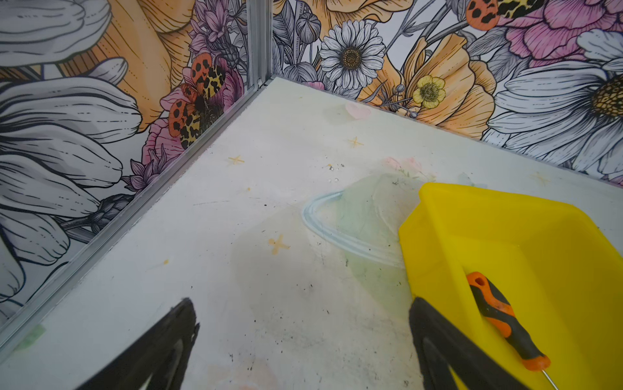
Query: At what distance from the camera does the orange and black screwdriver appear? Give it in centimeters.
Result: Around 21.0 cm
